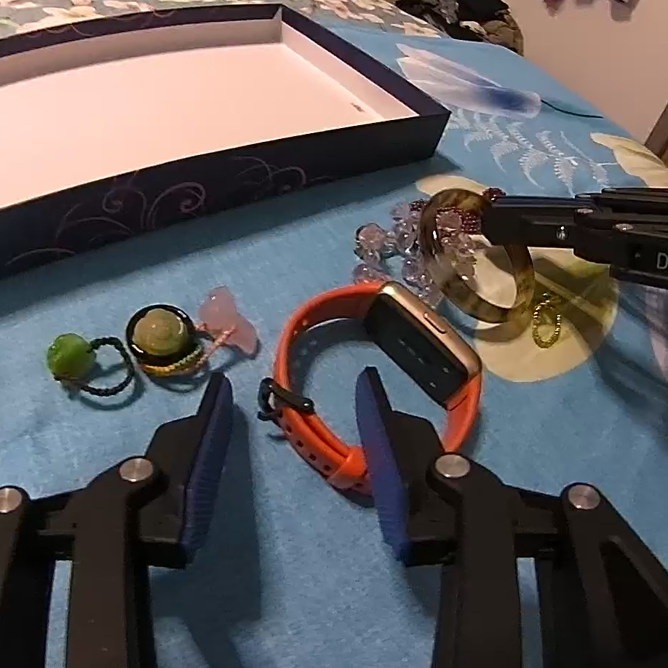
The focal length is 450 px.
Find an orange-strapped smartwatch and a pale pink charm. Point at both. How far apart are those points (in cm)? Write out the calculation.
Orange-strapped smartwatch: pixel (410, 333), depth ≈ 13.9 cm
Pale pink charm: pixel (220, 320), depth ≈ 14.0 cm
Offset in the image plane ≈ 6.0 cm
Depth offset = 14.0 − 13.9 = 0.1 cm
Distance = √(offset in the image plane² + depth offset²) = √(6.0² + 0.1²) = 6.0 cm
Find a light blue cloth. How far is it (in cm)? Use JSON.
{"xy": [281, 639], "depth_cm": 8.5}
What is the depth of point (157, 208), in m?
0.163
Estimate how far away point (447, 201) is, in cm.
18.2
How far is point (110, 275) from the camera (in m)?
0.153
